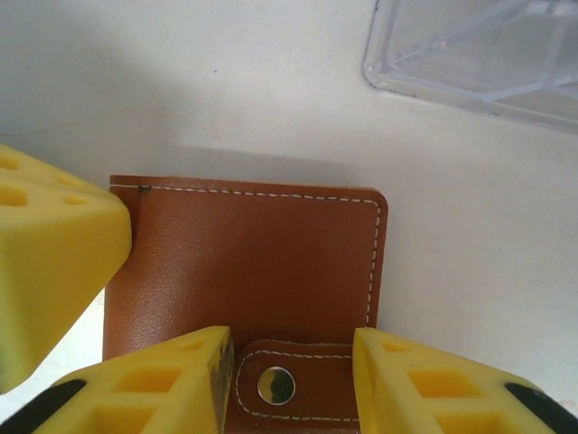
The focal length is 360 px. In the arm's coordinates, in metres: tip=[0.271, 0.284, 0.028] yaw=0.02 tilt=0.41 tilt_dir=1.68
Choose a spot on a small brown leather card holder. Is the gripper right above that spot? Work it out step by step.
Small brown leather card holder: at (269, 261)
Going straight down, the gripper lands at: (292, 344)
Offset right in the picture ≈ -0.006 m
Offset up in the picture ≈ 0.022 m
Picture right, in the arm's axes = (cos(yaw), sin(yaw)) = (cos(0.02), sin(0.02)) = (1.000, 0.020)
Picture up, in the arm's axes = (-sin(yaw), cos(yaw)) = (-0.020, 1.000)
Move = offset right × picture right + offset up × picture up = -0.006 × (1.000, 0.020) + 0.022 × (-0.020, 1.000) = (-0.006, 0.022) m
Target = tip + move = (0.271, 0.284) + (-0.006, 0.022) = (0.265, 0.306) m
Length of the move = √((-0.006)² + 0.022²) = 0.023 m
Lined up (within 0.02 m)? 0.023 ≥ 0.02, so no
